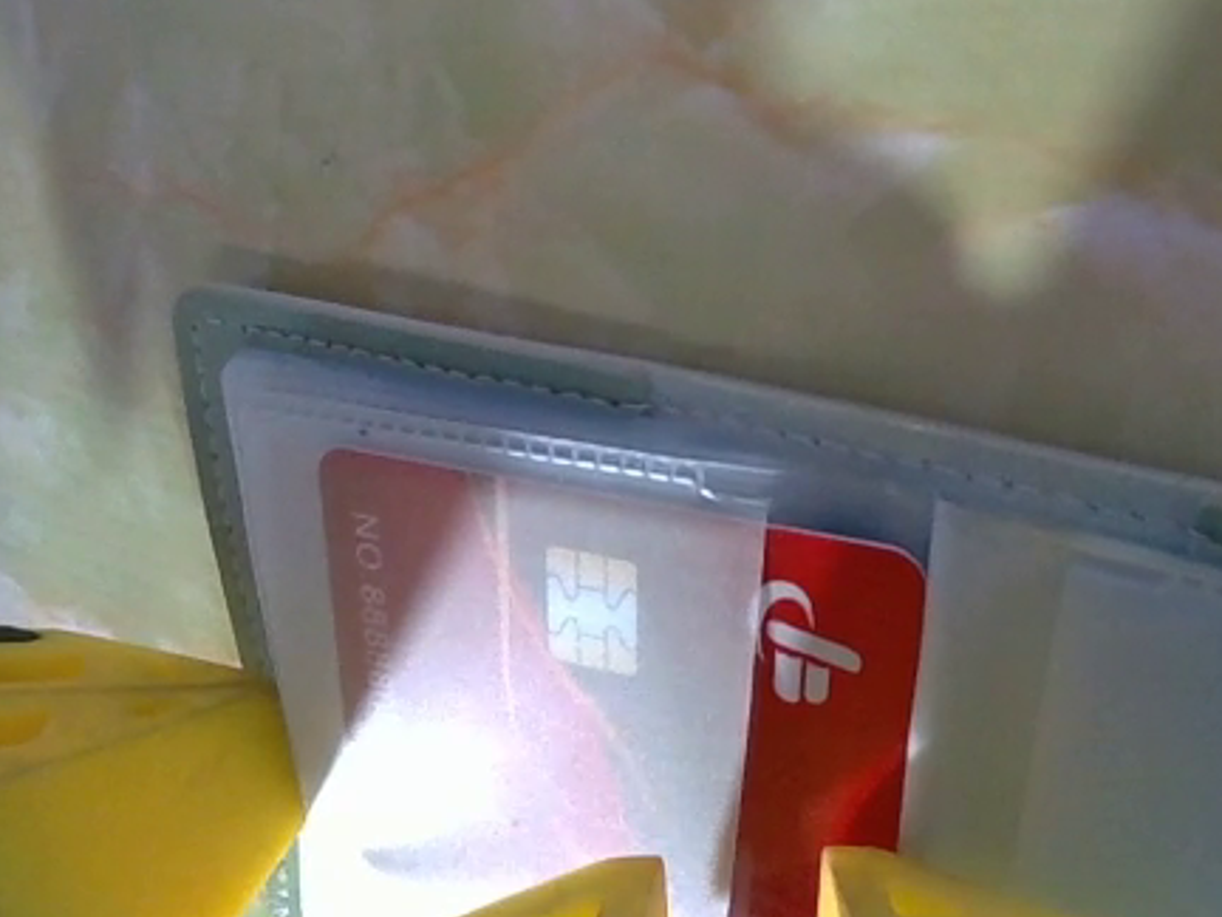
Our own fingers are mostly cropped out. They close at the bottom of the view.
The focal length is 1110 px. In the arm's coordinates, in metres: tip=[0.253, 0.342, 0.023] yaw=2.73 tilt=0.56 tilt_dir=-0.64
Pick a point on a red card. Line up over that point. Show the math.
Red card: at (827, 675)
Spot straight below the gripper: (779, 868)
Gap right in the picture ~ 0.006 m
Gap up in the picture ~ 0.021 m
Picture right, in the arm's axes = (cos(yaw), sin(yaw)) = (cos(2.73), sin(2.73)) = (-0.916, 0.400)
Picture up, in the arm's axes = (-sin(yaw), cos(yaw)) = (-0.400, -0.916)
Move = gap right * picture right + gap up * picture up = 0.006 * (-0.916, 0.400) + 0.021 * (-0.400, -0.916) = (-0.014, -0.017) m
New position = tip + move = (0.253, 0.342) + (-0.014, -0.017) = (0.239, 0.325) m
Distance to move = sqrt((-0.014)**2 + (-0.017)**2) = 0.022 m
Lined up already (within 0.02 m)? 0.022 >= 0.02, so no
